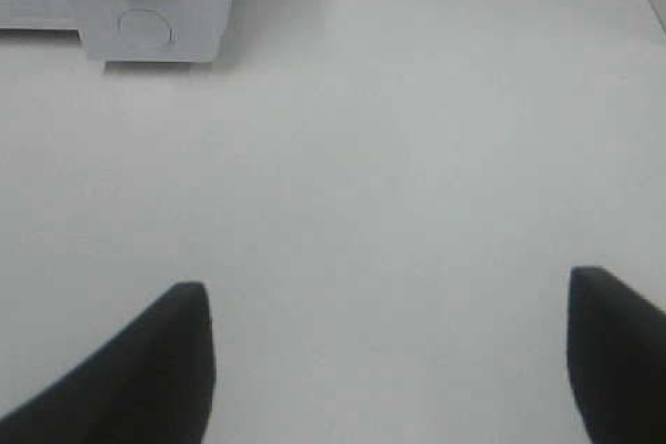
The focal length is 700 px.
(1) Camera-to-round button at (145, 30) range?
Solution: ~0.489 meters
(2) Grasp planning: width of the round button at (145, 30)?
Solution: ~0.034 meters
